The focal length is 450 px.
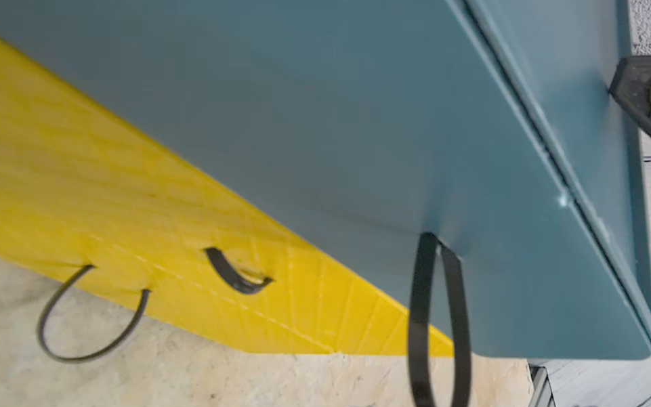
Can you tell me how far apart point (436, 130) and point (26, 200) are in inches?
4.85

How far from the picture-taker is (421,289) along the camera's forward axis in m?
0.099

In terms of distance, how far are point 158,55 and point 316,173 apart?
0.035 meters

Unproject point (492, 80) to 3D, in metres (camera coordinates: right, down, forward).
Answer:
(0.024, -0.017, 0.062)

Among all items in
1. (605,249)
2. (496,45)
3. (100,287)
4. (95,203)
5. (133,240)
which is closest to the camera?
(496,45)

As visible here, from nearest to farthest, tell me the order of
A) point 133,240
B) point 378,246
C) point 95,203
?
1. point 378,246
2. point 95,203
3. point 133,240

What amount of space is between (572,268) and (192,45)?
0.305ft

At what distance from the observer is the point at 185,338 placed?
0.272 m

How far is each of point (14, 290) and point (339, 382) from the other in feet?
0.641

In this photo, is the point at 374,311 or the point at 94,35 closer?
the point at 94,35

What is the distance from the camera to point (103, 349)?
0.246m

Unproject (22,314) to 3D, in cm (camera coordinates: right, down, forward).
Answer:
(-11.4, 3.9, 22.9)

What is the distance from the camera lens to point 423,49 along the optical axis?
0.060m

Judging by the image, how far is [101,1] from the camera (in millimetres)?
70

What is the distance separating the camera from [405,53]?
0.062m

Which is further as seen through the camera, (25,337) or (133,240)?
(25,337)

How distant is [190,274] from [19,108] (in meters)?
0.084

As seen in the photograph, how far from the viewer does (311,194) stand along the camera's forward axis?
10.5cm

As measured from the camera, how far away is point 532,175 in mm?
79

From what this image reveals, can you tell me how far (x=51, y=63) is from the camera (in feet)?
0.288

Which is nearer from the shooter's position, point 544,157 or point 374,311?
point 544,157

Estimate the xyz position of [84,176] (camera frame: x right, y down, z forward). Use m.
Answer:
(-0.053, -0.007, 0.127)
